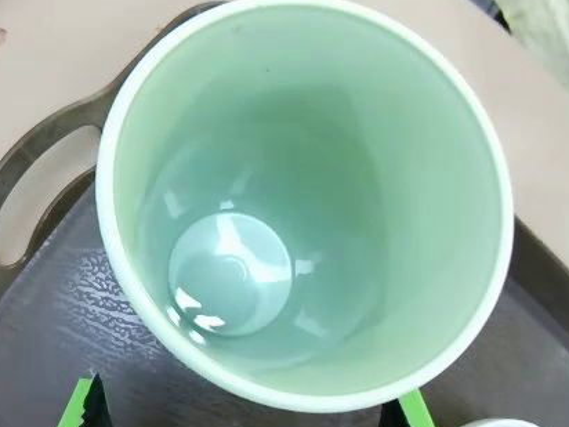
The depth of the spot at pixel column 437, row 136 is 5 in.
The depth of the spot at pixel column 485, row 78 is 13 in.
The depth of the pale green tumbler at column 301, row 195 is 8 in.
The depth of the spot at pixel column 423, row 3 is 13 in.
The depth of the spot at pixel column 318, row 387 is 4 in.
